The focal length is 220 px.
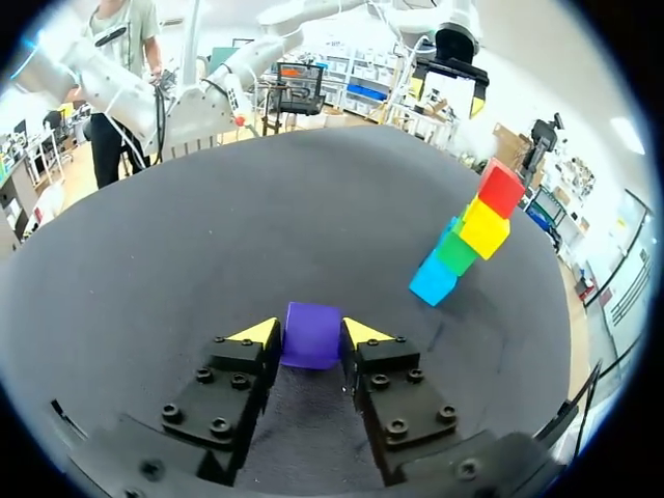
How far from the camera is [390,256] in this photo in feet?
0.643

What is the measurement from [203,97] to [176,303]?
1.867ft

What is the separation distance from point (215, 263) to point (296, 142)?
0.918ft

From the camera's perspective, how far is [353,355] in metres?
0.076

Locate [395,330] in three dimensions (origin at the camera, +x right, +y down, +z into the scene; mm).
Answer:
(56, 64, 143)

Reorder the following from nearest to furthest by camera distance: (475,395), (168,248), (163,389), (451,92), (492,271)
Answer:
1. (163,389)
2. (475,395)
3. (168,248)
4. (492,271)
5. (451,92)

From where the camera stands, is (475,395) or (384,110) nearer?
(475,395)

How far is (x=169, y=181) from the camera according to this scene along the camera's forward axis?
226 mm

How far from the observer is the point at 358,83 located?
146.90 inches

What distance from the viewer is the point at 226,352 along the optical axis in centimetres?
6.3

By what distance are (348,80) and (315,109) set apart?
298.2cm

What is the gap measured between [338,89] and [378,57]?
1.137m

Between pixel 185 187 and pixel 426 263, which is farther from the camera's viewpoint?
pixel 185 187

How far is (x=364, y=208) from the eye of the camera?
24.5 centimetres

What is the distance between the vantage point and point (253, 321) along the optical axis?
5.21 inches

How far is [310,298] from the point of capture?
0.500 ft

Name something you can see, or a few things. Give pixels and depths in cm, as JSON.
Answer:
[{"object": "purple cube", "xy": [311, 342], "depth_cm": 10.2}]

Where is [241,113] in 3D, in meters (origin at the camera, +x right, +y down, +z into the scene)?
(-0.211, -0.351, 0.499)
